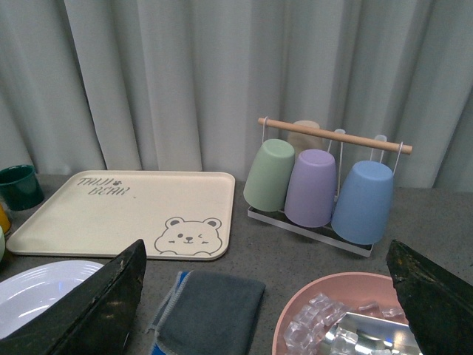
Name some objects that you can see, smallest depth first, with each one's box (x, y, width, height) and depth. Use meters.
clear ice cube: [283, 321, 30, 31]; 0.291 m
clear ice cube: [293, 305, 28, 23]; 0.304 m
clear ice cube: [321, 303, 16, 23]; 0.307 m
clear ice cube: [309, 293, 21, 11]; 0.320 m
clear ice cube: [357, 301, 27, 18]; 0.321 m
pink bowl: [272, 272, 129, 83]; 0.332 m
dark gray cloth: [152, 271, 113, 84]; 0.379 m
white plate: [0, 260, 103, 79]; 0.406 m
blue cup: [331, 160, 62, 85]; 0.413 m
purple cup: [285, 149, 51, 79]; 0.434 m
green cup: [243, 139, 52, 73]; 0.486 m
cup drying rack: [248, 118, 164, 139]; 0.504 m
beige cup: [287, 121, 38, 38]; 0.540 m
cream bear tray: [7, 171, 228, 89]; 0.577 m
green cup: [0, 165, 44, 46]; 0.582 m

